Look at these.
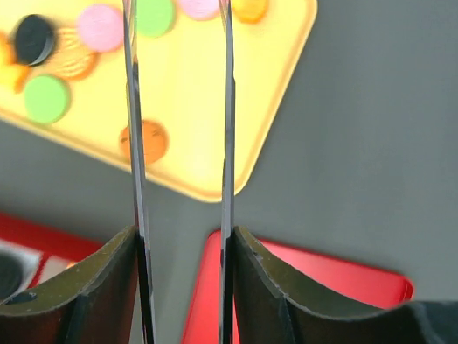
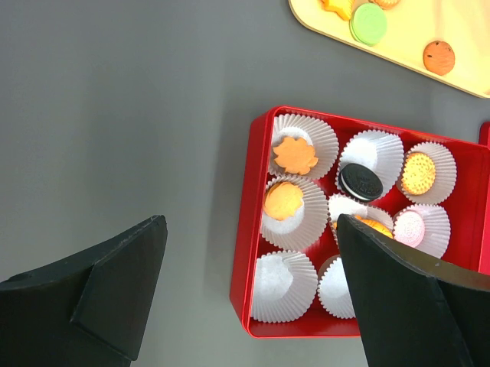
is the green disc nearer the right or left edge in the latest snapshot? Right.
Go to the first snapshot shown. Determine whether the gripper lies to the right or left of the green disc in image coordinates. Right.
